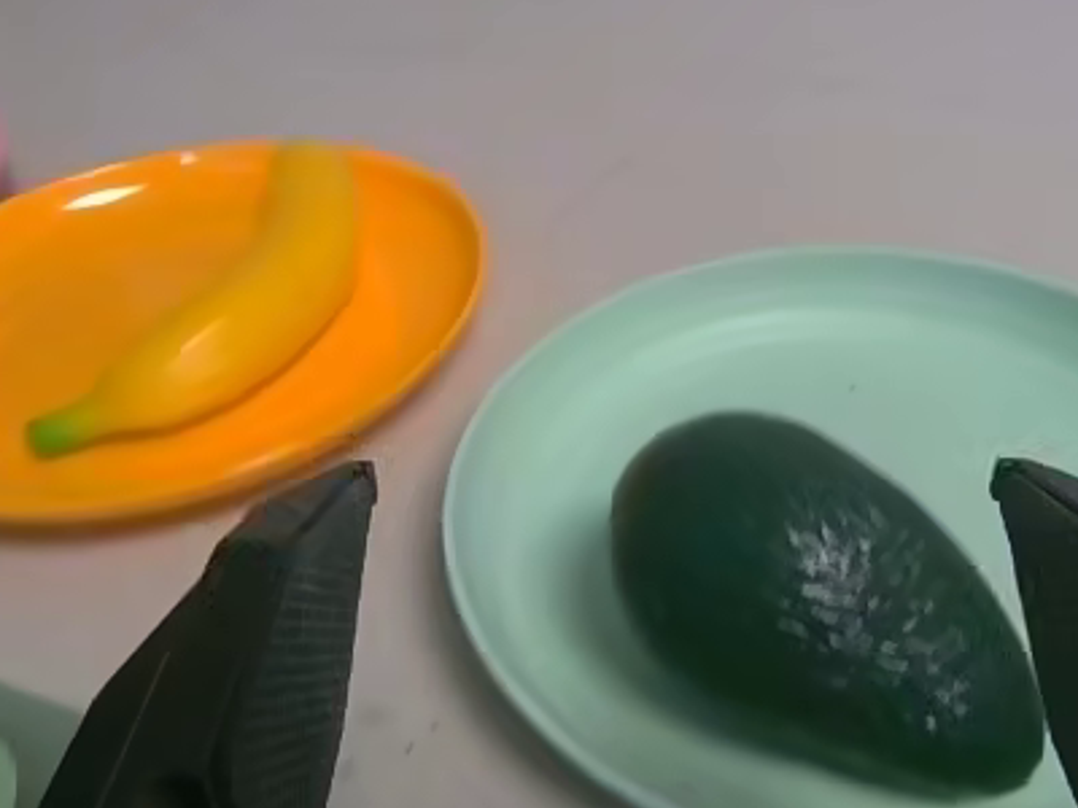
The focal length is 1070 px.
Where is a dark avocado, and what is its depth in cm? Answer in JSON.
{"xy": [826, 599], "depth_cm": 17.3}
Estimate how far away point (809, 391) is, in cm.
26.4
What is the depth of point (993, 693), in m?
0.169
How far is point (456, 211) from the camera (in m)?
0.333
